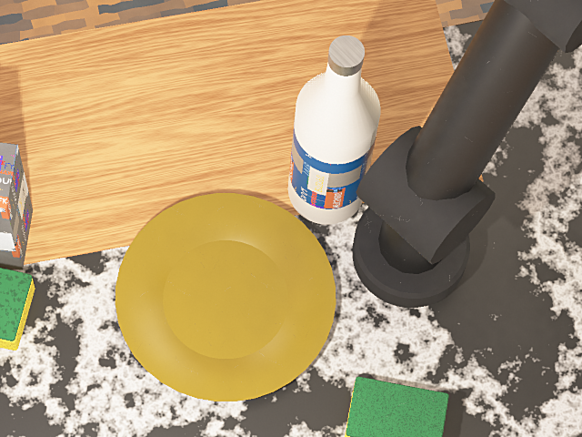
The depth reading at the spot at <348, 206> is 1.83 m.
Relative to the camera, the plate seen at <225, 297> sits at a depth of 1.83 m.
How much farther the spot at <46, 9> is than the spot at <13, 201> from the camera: 0.96 m.
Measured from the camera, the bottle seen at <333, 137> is 1.68 m away.
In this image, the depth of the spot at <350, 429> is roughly 1.76 m.
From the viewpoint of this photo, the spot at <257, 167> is 1.88 m away.
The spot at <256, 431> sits 1.78 m from the camera.
